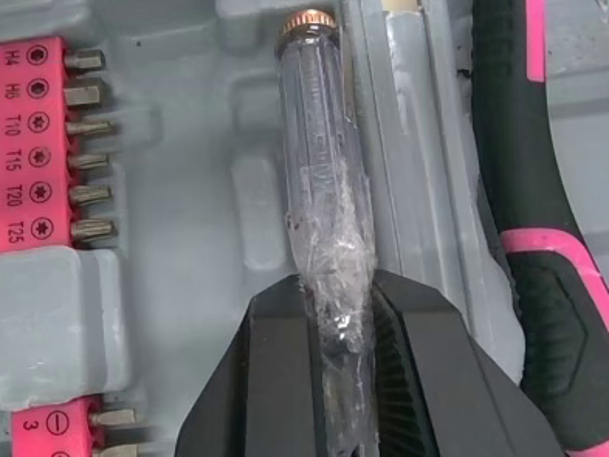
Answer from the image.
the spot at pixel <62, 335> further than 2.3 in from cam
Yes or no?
yes
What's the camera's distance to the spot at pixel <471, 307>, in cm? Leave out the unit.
11.7
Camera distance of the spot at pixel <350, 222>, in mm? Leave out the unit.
100
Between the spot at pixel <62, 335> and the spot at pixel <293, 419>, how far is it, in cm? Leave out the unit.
7.2
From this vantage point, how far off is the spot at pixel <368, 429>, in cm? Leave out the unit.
9.2
